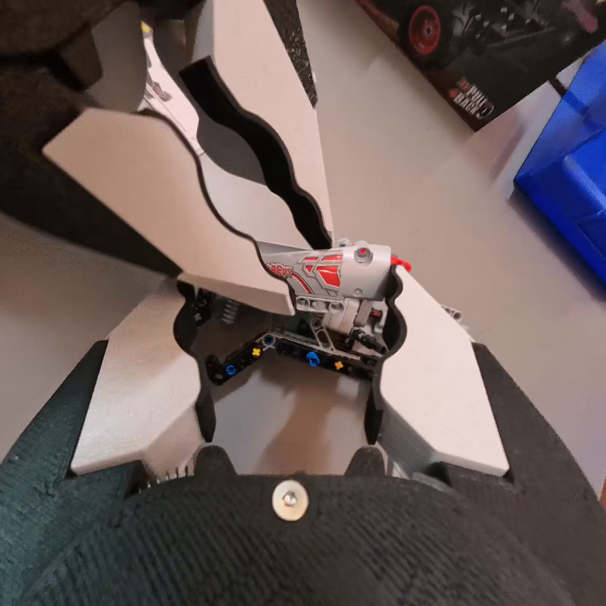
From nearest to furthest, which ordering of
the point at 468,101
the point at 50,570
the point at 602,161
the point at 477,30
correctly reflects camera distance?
the point at 50,570, the point at 477,30, the point at 468,101, the point at 602,161

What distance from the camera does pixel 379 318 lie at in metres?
0.201

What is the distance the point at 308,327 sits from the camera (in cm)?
18.1

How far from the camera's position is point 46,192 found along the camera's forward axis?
0.059 meters

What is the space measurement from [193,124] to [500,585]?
0.249 metres

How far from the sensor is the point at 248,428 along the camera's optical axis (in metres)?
0.196

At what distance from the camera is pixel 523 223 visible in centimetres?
31.0

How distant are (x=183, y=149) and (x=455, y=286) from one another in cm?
25.6

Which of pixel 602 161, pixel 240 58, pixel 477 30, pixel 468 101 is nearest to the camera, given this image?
pixel 240 58

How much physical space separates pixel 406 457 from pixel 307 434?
0.493 feet

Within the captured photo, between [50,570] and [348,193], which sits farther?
[348,193]

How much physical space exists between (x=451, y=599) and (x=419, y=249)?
0.247 metres

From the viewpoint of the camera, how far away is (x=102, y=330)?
0.565 feet

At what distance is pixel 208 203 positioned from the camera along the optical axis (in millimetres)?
83

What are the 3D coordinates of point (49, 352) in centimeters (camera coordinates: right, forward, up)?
(-14.0, 16.2, -2.7)

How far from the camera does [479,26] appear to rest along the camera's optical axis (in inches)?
9.24

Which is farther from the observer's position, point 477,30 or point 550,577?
point 477,30

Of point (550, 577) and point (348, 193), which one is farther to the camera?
point (348, 193)

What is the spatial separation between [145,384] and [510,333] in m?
0.311

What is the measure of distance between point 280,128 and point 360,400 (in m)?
0.189

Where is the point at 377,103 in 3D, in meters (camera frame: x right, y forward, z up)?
(0.065, 0.262, 0.176)

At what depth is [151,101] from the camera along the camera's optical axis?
0.634ft

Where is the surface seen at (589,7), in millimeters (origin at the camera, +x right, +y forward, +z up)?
(188, 199, 195)
